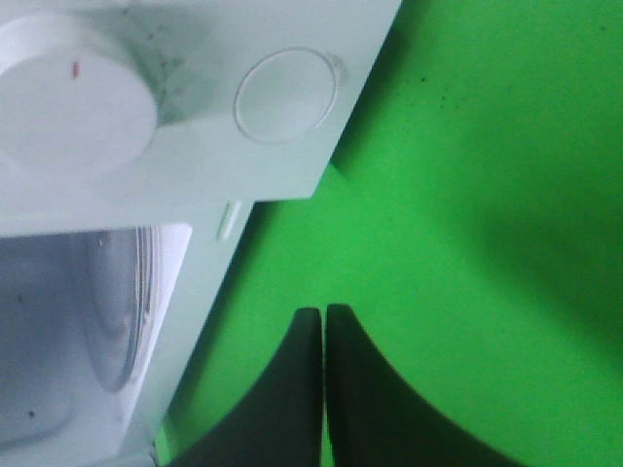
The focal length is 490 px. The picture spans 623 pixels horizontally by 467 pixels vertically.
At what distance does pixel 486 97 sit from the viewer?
139 mm

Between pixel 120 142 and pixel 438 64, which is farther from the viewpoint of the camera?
pixel 438 64

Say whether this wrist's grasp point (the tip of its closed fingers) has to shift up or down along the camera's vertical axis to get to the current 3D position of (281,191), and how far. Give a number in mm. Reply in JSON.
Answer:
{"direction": "up", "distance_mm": 40}

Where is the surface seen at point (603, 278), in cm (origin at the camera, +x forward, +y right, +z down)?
(11.6, 6.9, 1.5)

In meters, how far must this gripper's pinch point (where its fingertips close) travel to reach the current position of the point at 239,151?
0.060

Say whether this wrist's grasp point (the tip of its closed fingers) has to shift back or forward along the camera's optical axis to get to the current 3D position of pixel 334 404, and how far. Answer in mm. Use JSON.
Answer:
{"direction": "back", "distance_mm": 44}

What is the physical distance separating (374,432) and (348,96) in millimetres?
102

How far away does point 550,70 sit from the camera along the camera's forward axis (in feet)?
0.405

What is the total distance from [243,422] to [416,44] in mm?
131

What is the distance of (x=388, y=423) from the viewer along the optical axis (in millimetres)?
72

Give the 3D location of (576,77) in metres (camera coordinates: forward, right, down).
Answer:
(0.118, 0.063, -0.033)

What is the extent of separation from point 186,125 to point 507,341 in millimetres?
107

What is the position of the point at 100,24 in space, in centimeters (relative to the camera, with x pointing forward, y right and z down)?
(10.5, -4.5, -4.1)

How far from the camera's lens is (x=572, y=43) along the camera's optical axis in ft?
0.388

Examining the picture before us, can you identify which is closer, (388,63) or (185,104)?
(185,104)

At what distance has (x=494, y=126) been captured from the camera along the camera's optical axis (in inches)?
5.40

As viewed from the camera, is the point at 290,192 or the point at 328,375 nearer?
the point at 328,375

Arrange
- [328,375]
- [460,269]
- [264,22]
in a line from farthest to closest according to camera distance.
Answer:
[460,269] > [264,22] > [328,375]

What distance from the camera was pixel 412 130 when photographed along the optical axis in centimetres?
16.4

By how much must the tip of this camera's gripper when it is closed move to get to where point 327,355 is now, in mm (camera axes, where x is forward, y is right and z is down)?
(-26, 3, -4)

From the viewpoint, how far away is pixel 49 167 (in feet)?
0.357

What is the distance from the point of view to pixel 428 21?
0.154 m

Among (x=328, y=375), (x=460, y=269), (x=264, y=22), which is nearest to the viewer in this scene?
(x=328, y=375)

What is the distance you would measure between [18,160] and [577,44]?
13.0cm

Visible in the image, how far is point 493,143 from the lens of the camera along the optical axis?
138mm

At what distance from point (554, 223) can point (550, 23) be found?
5.0 centimetres

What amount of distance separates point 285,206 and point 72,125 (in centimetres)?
13.7
